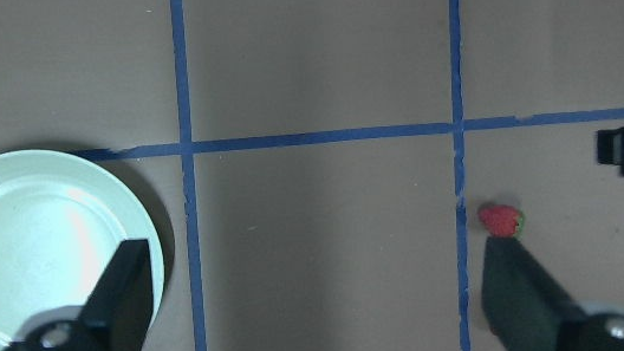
* **left or right from the fingertips to the plate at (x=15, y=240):** Left.
* **the plate depth along approach from the gripper tips:** 27.1 centimeters.
